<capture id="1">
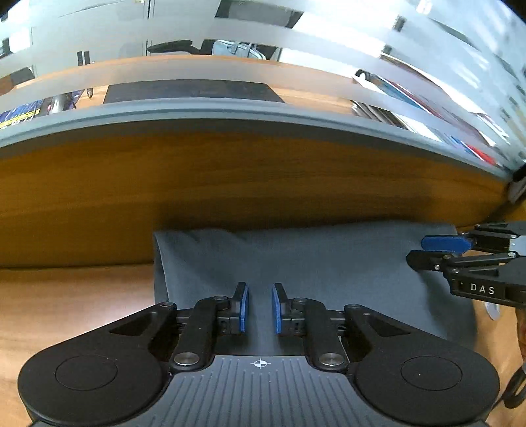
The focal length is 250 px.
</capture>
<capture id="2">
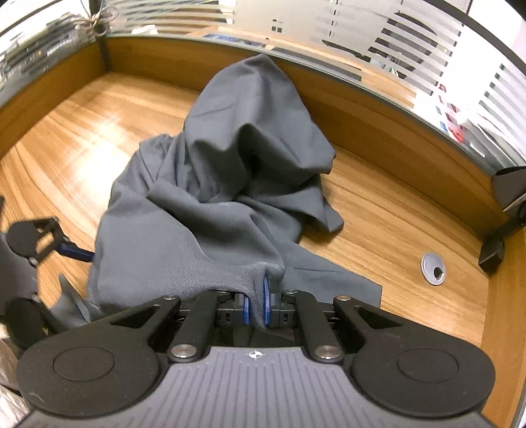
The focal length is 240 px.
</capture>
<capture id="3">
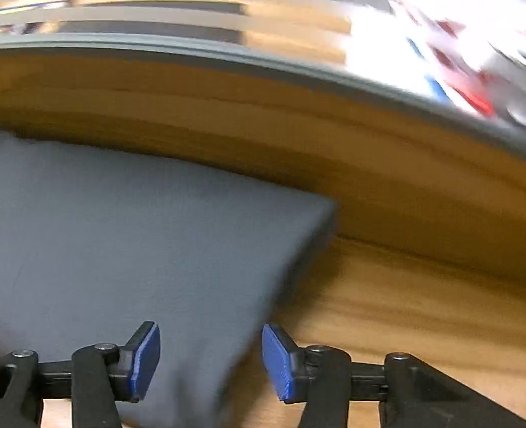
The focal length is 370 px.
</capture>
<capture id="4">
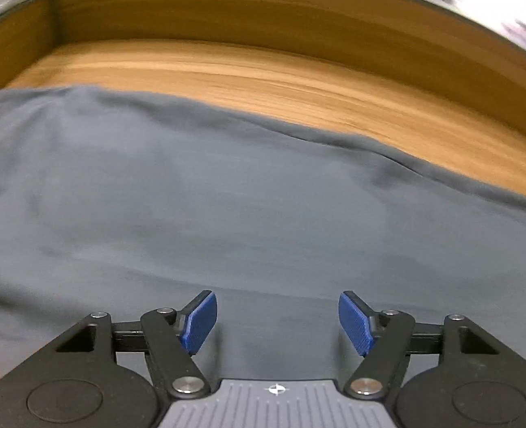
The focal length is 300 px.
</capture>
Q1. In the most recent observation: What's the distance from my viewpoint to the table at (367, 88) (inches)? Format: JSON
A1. {"value_in": 13.1}

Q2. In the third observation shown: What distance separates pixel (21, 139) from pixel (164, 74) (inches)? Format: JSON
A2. {"value_in": 6.0}

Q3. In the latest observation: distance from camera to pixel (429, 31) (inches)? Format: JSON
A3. {"value_in": 12.1}

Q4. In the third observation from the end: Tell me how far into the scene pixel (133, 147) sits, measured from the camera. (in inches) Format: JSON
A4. {"value_in": 15.6}

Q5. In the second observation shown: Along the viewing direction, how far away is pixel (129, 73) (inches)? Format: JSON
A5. {"value_in": 21.3}

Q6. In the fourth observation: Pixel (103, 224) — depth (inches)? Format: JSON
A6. {"value_in": 7.5}

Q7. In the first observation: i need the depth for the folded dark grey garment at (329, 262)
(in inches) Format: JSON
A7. {"value_in": 7.0}

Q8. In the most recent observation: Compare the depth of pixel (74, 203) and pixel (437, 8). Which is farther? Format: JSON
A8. {"value": "pixel (437, 8)"}

